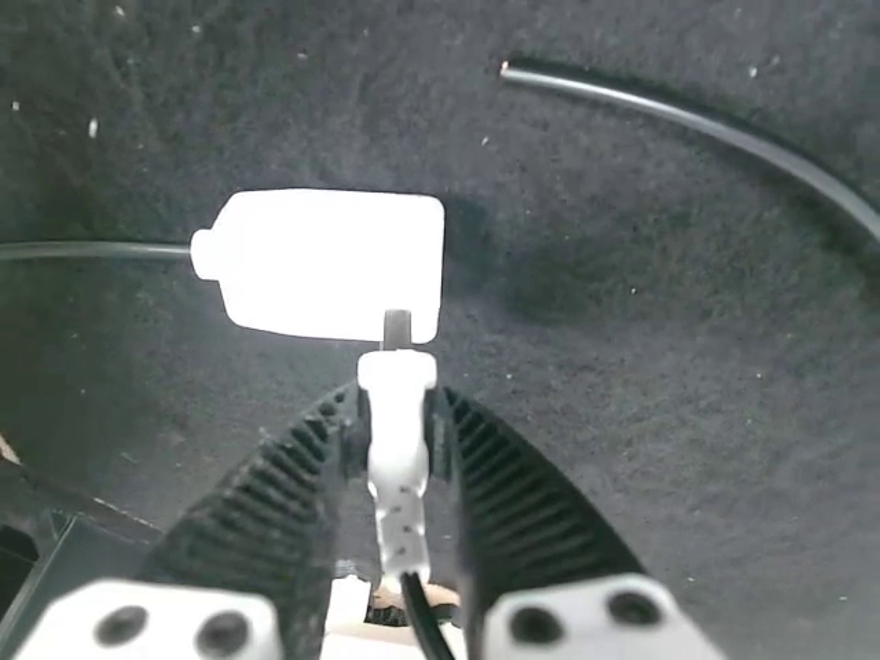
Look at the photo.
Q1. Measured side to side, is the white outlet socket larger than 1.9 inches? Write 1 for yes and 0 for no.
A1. 0

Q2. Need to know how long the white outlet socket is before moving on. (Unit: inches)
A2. 2.1 inches

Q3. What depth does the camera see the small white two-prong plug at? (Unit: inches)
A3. 4.9 inches

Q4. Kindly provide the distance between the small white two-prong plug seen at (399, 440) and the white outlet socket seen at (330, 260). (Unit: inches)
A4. 1.5 inches

